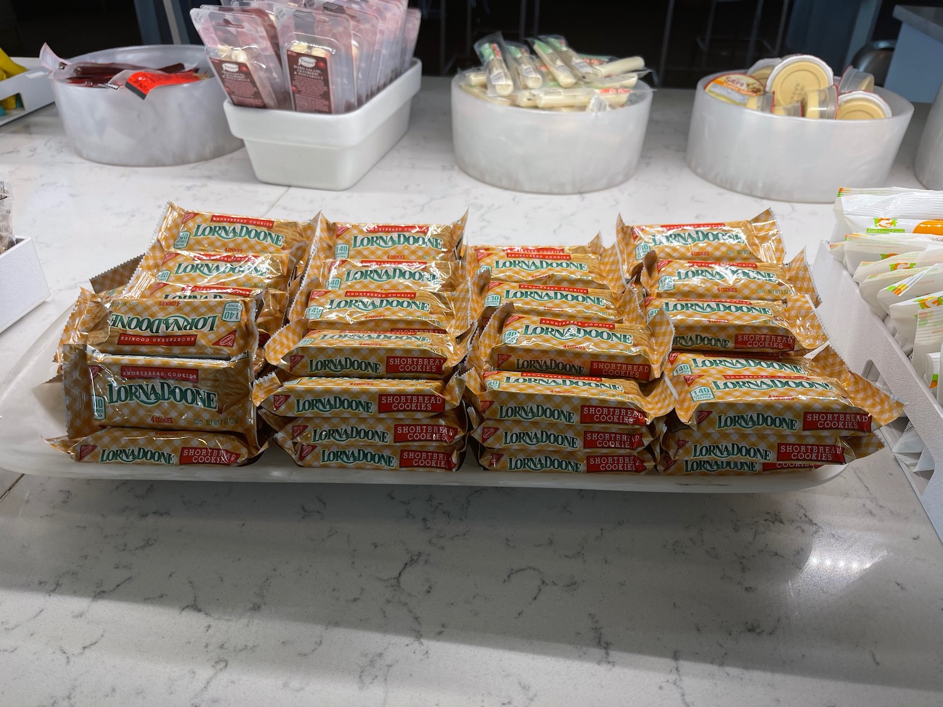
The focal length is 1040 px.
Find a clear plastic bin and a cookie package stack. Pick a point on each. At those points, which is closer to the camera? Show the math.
Clear plastic bin: pixel (791, 150), depth ≈ 108.8 cm
Cookie package stack: pixel (747, 354), depth ≈ 71.9 cm
Depths: 71.9 < 108.8
Closer to the camera: cookie package stack
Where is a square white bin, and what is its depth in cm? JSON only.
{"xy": [324, 137], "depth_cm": 108.0}
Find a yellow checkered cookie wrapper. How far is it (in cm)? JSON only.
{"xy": [780, 397], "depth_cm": 66.8}
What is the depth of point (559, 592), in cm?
67.1
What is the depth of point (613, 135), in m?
1.110
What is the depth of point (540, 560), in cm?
68.6
